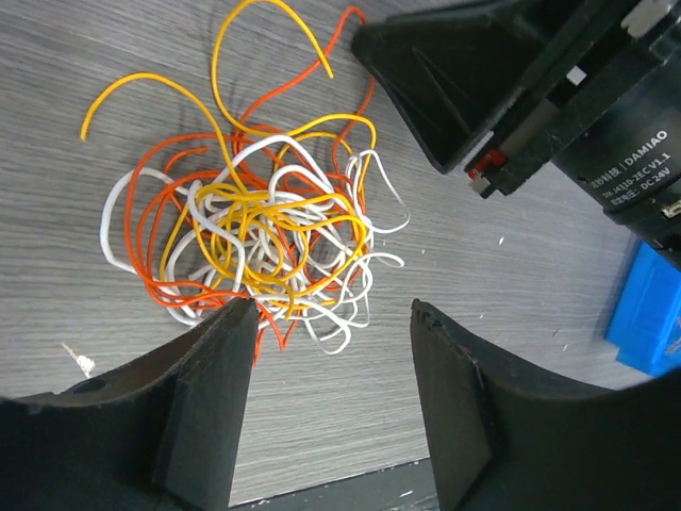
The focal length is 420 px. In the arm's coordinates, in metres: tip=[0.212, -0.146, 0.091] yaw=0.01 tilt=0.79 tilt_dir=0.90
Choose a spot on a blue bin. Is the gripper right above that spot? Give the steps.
Blue bin: at (644, 329)
Spot straight below the gripper: (274, 272)
Error right in the picture ≈ 0.404 m
Error up in the picture ≈ -0.132 m
Picture right, in the arm's axes = (cos(yaw), sin(yaw)) = (cos(0.01), sin(0.01)) = (1.000, 0.010)
Picture up, in the arm's axes = (-sin(yaw), cos(yaw)) = (-0.010, 1.000)
Move = error right * picture right + error up * picture up = 0.404 * (1.000, 0.010) + (-0.132) * (-0.010, 1.000) = (0.405, -0.128) m
Goal = tip + move = (0.212, -0.146) + (0.405, -0.128) = (0.617, -0.274) m
Distance to move = sqrt(0.405^2 + (-0.128)^2) = 0.425 m
Lined up (within 0.02 m)? 0.425 >= 0.02, so no
